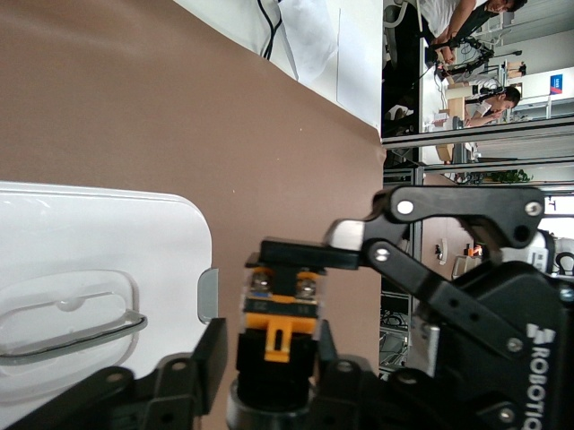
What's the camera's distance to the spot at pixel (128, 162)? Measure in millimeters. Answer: Close to 487 millimeters.
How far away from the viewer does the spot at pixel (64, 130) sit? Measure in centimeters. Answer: About 41.8 centimeters.
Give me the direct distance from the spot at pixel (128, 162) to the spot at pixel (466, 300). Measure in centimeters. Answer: roughly 47.4 centimeters
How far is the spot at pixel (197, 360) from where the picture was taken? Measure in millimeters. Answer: Looks like 125 millimeters.
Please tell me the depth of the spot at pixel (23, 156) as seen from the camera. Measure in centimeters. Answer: I'd estimate 38.5 centimeters.
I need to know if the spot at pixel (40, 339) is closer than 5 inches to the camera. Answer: no
